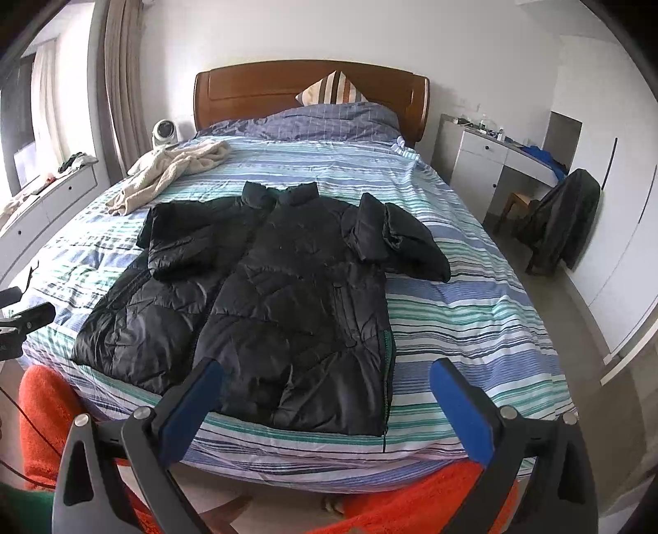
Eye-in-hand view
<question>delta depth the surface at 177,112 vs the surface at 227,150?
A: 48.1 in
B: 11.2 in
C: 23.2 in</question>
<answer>C: 23.2 in</answer>
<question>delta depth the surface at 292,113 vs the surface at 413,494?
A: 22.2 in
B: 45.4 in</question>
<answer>B: 45.4 in</answer>
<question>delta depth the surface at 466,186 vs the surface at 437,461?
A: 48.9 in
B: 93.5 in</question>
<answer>A: 48.9 in</answer>
